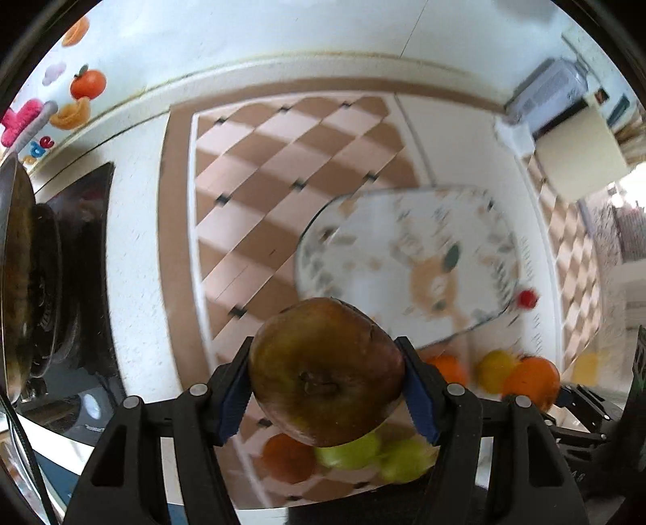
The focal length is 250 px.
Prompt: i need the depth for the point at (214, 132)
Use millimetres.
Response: 251 millimetres

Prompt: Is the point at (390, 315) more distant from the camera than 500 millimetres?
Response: No

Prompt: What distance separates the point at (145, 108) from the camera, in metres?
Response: 0.221 metres

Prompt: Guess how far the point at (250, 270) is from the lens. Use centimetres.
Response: 23.7 centimetres

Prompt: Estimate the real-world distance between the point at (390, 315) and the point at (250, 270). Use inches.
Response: 5.7 inches

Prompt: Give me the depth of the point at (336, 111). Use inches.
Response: 10.8 inches

